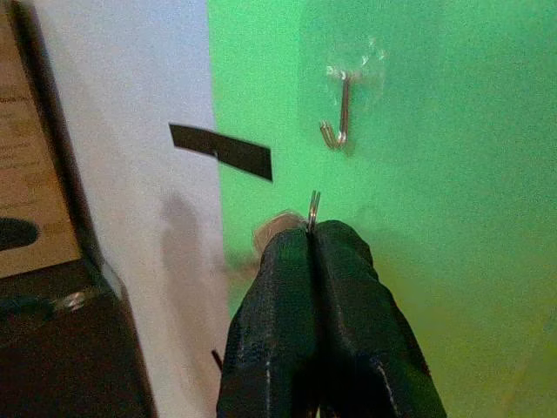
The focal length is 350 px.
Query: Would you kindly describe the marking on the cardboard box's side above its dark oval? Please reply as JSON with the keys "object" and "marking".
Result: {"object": "cardboard box", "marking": "faint lines of what looks like print"}
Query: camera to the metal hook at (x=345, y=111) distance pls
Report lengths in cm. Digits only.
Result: 12.2
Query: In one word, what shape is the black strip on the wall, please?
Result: Rectangular
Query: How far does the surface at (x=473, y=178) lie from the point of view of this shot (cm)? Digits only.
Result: 9.7
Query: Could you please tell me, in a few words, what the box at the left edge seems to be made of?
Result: Brown cardboard
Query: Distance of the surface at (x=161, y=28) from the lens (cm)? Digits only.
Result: 22.1
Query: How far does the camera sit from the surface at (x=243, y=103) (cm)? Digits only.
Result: 17.4
